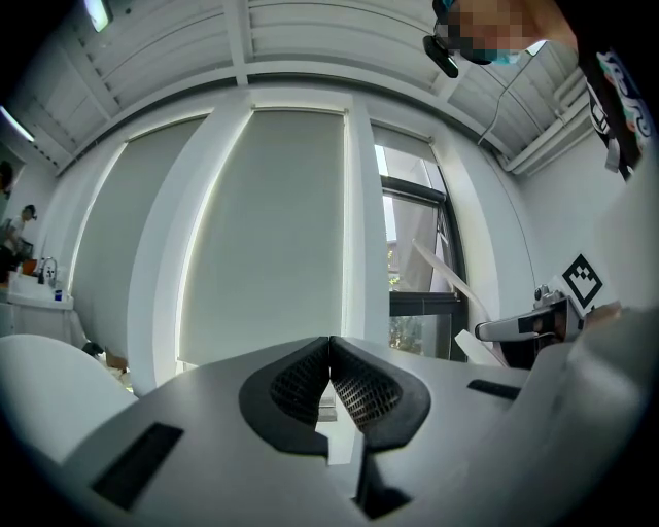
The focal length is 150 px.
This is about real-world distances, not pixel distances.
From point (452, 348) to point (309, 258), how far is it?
1.259m

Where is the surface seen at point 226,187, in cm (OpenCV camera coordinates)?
(-63.5, -45.6, 79.4)

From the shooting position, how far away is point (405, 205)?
1200mm

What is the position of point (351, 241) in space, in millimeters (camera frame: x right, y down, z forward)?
(106, -103, 755)

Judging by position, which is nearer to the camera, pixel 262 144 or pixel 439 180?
pixel 262 144

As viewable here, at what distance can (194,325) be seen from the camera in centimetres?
61.1

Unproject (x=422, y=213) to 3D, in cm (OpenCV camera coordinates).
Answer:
(81.1, -42.7, 121.3)

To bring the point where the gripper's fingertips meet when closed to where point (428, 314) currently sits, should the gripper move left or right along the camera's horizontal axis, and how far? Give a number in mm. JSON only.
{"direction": "right", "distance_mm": 639}

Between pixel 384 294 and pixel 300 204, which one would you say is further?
pixel 300 204

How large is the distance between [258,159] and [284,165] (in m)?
0.194

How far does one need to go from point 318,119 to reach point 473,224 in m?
1.485

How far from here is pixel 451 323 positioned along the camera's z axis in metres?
0.986

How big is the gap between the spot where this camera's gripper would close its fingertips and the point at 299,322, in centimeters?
64.4

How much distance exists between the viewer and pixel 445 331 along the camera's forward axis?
1.026 meters

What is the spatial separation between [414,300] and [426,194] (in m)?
0.906

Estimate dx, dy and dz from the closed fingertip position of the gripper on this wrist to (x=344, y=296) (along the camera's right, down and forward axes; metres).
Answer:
(0.062, 0.117, 0.637)

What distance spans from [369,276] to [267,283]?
0.472 metres

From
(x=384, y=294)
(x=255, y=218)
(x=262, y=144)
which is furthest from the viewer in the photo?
(x=262, y=144)

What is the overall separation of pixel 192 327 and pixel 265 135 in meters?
1.356

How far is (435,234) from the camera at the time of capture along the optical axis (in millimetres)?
1202

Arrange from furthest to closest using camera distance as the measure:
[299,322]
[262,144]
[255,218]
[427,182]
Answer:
[427,182] → [262,144] → [255,218] → [299,322]

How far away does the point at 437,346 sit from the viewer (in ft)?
3.520

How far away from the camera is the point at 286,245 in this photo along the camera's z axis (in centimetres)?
76.6

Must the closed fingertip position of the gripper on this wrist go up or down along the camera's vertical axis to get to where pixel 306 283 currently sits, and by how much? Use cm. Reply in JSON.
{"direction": "down", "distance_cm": 5.0}

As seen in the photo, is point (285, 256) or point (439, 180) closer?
point (285, 256)

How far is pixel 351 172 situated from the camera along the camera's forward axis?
0.835 meters

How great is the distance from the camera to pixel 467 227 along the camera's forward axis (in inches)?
36.77
